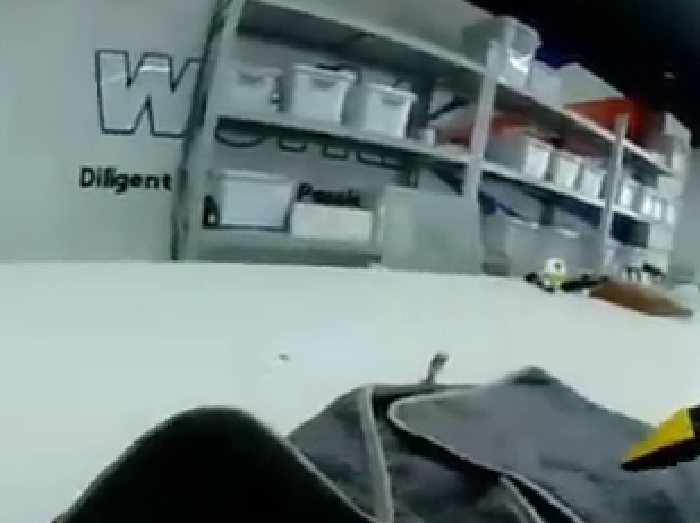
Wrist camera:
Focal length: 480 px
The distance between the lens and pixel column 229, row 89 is 2.16 m.
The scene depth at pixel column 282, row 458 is 0.17 m.
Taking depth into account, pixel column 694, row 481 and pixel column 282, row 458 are 0.29 m apart.
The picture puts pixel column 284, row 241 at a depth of 2.40 m.
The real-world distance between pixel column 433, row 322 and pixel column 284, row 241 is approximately 1.75 m.
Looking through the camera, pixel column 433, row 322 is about 0.73 m away.
